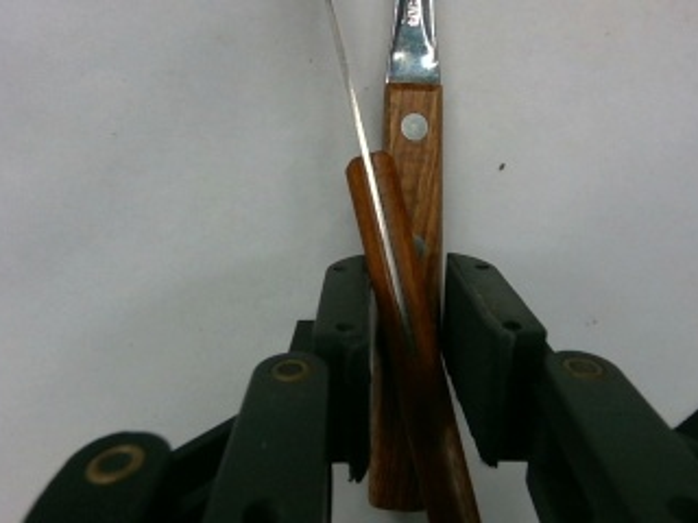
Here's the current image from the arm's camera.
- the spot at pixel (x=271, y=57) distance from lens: 117 mm
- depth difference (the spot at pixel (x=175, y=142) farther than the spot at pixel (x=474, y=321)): 39 mm
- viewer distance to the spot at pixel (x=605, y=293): 118 mm
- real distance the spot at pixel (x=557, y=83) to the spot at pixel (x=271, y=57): 72 mm
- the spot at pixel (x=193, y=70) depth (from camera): 117 mm
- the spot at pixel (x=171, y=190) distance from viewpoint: 118 mm
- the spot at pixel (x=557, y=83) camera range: 117 mm
